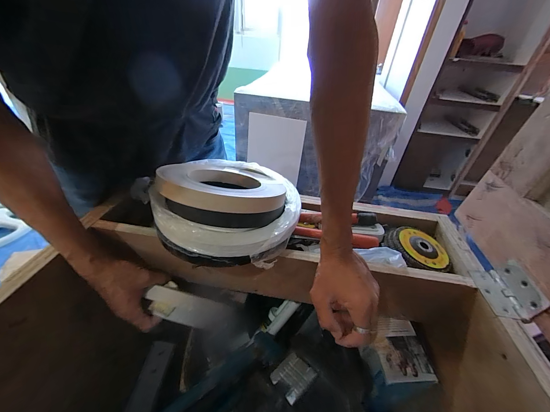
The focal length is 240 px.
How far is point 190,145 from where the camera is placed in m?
0.46

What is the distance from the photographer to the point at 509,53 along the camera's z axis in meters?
1.54

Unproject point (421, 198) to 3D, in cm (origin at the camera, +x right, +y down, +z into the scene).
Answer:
(122.3, -6.2, 196.8)

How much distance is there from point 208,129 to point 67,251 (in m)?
0.31

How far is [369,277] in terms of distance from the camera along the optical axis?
32.6 cm

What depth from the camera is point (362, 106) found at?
26.2 centimetres

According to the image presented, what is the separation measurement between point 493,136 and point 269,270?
1.95 m

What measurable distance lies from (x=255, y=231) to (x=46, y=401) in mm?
396

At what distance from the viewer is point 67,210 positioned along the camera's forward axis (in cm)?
32.3

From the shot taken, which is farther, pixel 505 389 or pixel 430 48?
pixel 430 48

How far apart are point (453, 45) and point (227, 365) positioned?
1.91m

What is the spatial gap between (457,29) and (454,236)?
1.49 metres

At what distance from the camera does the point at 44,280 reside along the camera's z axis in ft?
1.03

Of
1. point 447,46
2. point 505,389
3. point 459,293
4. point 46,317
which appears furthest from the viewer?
point 447,46

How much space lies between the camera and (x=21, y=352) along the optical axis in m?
0.30

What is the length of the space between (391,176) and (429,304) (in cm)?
158.9

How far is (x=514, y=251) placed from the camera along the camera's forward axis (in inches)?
14.08

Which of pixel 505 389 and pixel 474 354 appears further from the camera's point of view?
pixel 474 354

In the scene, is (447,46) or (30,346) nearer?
(30,346)

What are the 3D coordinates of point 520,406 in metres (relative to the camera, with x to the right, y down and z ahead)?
(0.282, 0.231, 0.272)

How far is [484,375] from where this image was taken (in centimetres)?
32.0

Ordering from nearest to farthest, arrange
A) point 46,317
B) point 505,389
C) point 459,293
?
point 505,389 < point 46,317 < point 459,293

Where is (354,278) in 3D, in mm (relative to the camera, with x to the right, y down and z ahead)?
(105, 96, 312)
